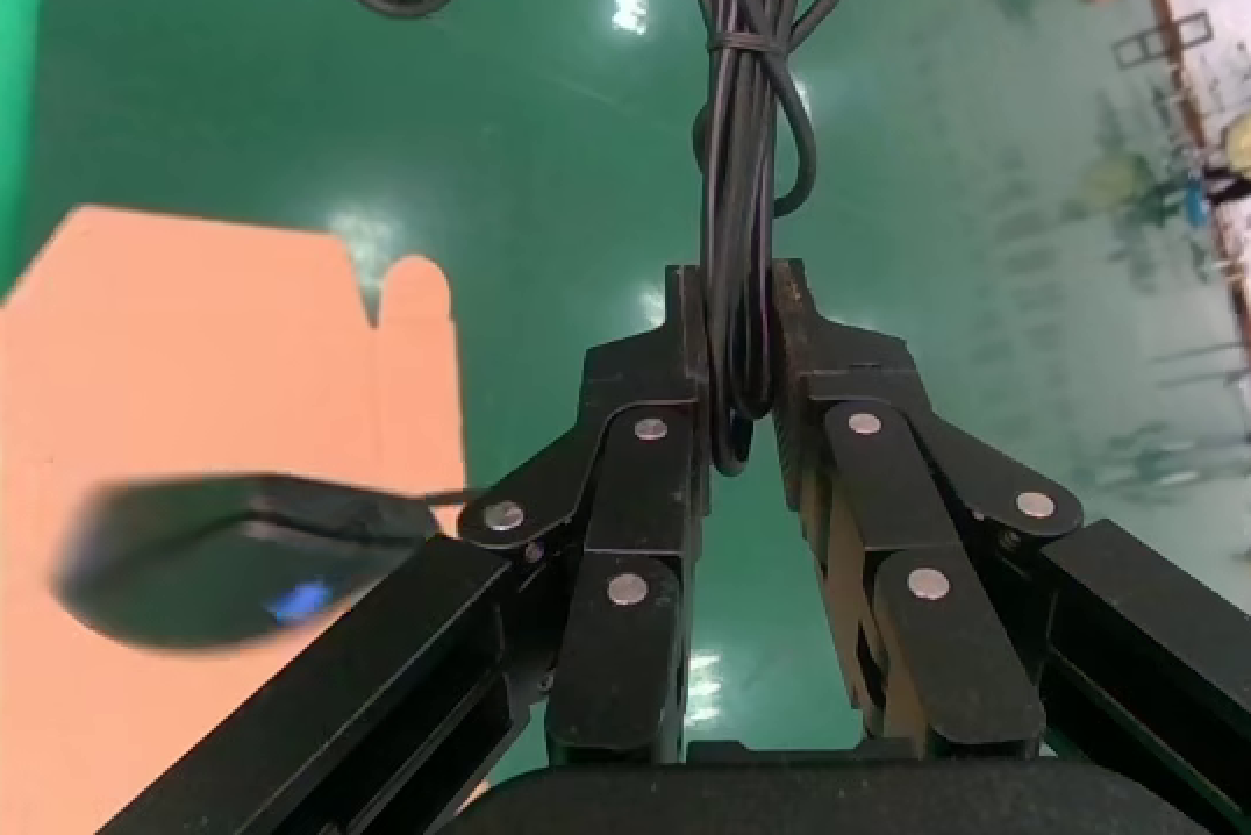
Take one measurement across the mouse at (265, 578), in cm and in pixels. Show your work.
Physical size ≈ 7.7 cm
Endpoints: (265, 473), (265, 643)
Size in the image = 643 - 473 = 170 px
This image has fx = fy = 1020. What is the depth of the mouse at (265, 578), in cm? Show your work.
Distance = focal length · physical size / size in the image = 1020 · 7.7 / 170 = 46.2 cm
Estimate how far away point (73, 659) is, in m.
0.411
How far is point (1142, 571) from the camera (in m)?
0.091
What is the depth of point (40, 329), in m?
0.429
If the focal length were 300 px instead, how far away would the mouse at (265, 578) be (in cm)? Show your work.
Distance = focal length · physical size / size in the image = 300 · 7.7 / 170 = 13.6 cm
